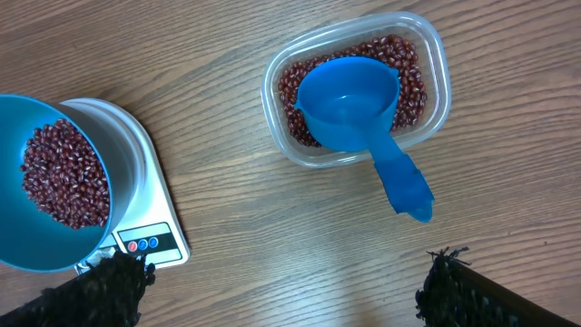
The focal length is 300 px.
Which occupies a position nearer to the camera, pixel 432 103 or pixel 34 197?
pixel 432 103

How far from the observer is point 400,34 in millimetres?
266

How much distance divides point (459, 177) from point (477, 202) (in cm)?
3.7

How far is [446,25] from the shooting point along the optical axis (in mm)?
305

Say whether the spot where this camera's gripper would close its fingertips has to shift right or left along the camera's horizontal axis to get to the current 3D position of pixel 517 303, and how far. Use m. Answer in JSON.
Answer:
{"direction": "right", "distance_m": 0.050}

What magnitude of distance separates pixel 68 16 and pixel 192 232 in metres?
0.288

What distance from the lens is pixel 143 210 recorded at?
34.8cm

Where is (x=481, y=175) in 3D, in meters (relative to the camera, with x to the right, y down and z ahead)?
(0.221, 0.016, 0.333)

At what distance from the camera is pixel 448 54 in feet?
1.019

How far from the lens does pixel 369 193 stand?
0.347 m

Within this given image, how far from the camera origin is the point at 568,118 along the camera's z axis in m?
0.313

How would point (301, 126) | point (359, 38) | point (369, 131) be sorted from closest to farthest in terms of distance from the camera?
point (369, 131), point (359, 38), point (301, 126)

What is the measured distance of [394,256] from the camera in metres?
0.361

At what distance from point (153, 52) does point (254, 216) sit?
8.84 inches

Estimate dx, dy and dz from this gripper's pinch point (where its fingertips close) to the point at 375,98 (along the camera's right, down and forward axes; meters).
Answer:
(0.082, -0.094, 0.180)

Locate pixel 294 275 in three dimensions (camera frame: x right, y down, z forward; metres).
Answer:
(0.009, 0.145, 0.375)

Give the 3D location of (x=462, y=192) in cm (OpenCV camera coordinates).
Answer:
(20.2, 3.5, 33.8)

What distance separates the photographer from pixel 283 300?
1.258 ft

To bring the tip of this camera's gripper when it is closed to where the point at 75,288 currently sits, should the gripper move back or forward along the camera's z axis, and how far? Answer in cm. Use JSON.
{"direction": "back", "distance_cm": 2.8}

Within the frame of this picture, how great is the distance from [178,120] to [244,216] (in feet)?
0.460

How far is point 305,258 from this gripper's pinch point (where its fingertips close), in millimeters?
289

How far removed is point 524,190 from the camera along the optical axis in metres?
0.333

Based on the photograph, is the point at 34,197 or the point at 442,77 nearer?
the point at 442,77

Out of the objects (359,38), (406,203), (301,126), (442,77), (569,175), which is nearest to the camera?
(406,203)

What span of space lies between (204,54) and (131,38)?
3.42 inches

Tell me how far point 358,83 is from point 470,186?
0.185 meters

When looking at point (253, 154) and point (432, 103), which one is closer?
point (432, 103)
